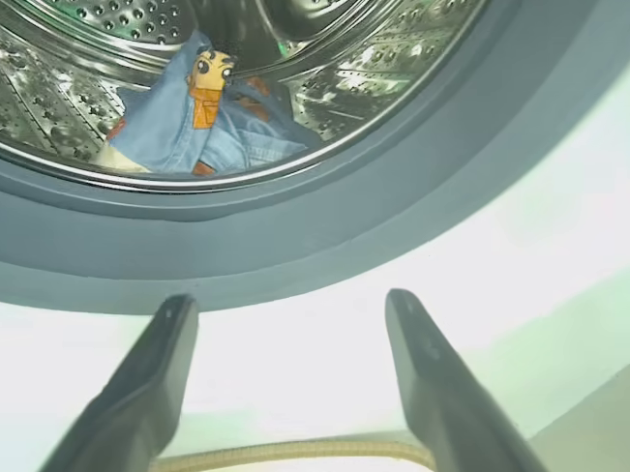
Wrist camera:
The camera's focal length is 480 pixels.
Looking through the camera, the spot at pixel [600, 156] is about 7.3 inches away.
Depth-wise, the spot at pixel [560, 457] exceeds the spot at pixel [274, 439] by 3.8 inches.
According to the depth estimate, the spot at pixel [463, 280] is 9.3 inches from the camera.
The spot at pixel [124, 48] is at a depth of 19.1 inches.
